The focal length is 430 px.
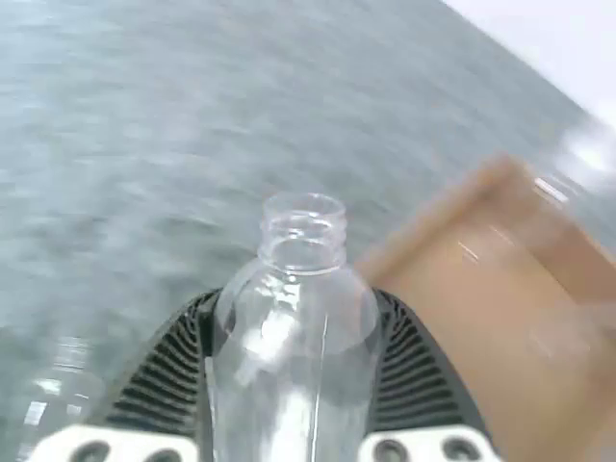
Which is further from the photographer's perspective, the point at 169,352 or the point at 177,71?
the point at 177,71

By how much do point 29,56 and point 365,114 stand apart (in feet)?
0.862

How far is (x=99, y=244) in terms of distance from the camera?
0.924 feet

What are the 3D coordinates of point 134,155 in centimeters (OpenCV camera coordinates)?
(-13.0, -5.5, 31.2)

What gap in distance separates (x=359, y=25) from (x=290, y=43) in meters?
0.080

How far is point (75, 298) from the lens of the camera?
10.44 inches

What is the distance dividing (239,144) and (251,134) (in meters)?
0.014

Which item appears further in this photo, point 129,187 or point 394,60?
point 394,60

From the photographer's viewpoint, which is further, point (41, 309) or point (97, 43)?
point (97, 43)

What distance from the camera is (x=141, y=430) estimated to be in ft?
0.260

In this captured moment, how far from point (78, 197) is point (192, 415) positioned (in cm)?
25.5

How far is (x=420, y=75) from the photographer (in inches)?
15.96

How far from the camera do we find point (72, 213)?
0.287 m

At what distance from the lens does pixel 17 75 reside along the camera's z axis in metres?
0.317

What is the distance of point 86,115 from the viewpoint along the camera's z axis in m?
0.318

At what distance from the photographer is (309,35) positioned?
0.385 meters

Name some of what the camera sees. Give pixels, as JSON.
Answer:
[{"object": "clear bottle", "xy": [294, 319]}]

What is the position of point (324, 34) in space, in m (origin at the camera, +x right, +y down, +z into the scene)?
(0.007, -0.178, 0.391)
